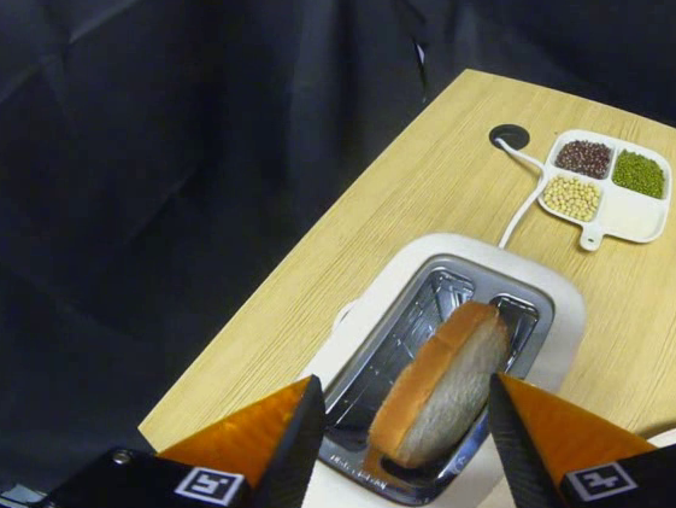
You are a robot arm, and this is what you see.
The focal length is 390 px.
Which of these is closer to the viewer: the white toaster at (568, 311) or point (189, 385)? the white toaster at (568, 311)
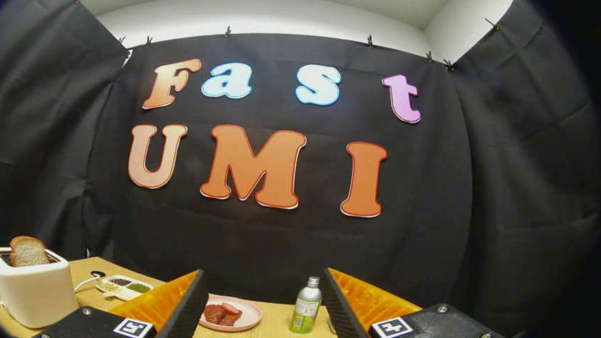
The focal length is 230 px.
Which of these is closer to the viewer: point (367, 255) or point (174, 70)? point (367, 255)
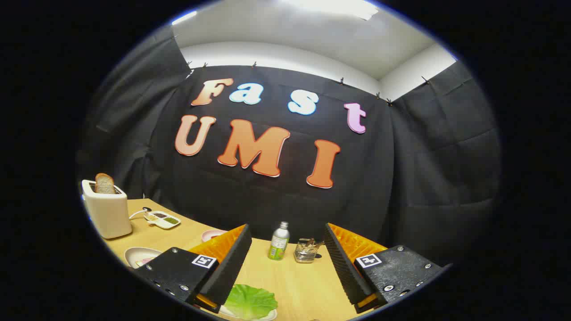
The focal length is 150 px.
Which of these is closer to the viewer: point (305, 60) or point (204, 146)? point (204, 146)
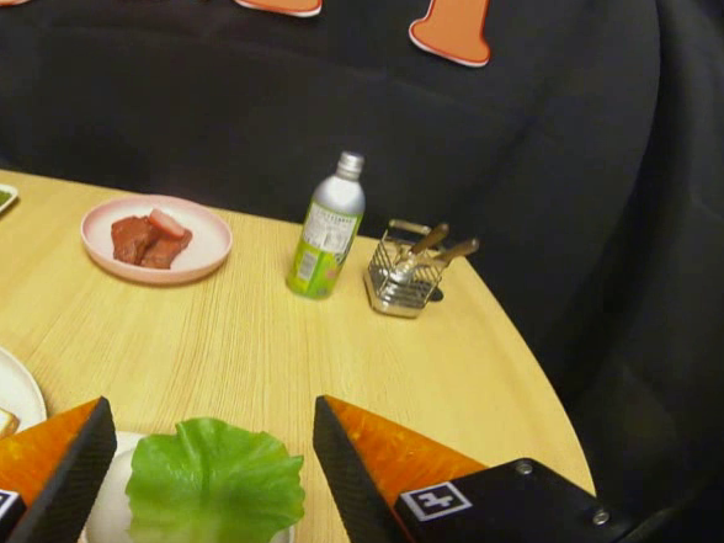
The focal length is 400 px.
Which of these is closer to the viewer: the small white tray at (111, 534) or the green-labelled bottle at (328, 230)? the small white tray
